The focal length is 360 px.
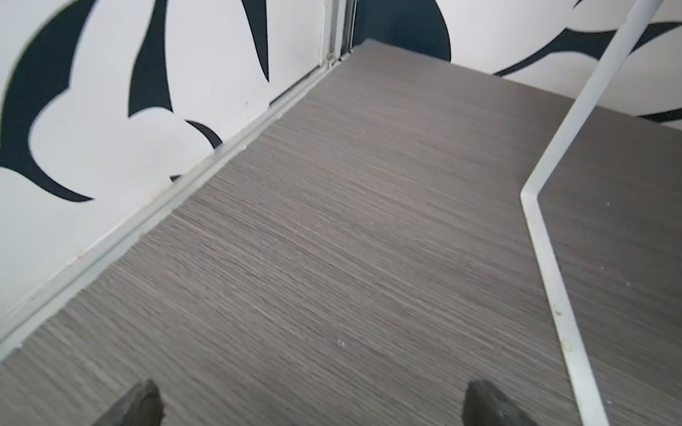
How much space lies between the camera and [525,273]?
0.796 ft

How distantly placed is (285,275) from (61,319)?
12.5cm

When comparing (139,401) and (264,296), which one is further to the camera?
(264,296)

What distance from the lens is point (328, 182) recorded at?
0.931 feet

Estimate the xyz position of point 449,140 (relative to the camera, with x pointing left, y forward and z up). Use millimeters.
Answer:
(-97, 336, 62)

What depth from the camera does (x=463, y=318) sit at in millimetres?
216

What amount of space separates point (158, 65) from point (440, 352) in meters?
0.277

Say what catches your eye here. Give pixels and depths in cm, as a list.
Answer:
- shelf leg (541, 242): 26.0 cm

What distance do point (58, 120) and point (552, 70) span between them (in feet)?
1.609

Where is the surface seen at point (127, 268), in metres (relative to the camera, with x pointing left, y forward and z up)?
(0.132, 0.211, -0.032)

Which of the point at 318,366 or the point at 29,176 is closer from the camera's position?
the point at 318,366

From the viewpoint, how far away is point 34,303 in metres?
0.232

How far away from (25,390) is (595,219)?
1.205ft

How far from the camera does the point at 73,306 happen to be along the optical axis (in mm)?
191

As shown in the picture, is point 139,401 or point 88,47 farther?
point 88,47

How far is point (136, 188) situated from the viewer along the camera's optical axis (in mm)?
295

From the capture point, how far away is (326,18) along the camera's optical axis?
0.471 metres

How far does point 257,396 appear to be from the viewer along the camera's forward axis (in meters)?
0.174
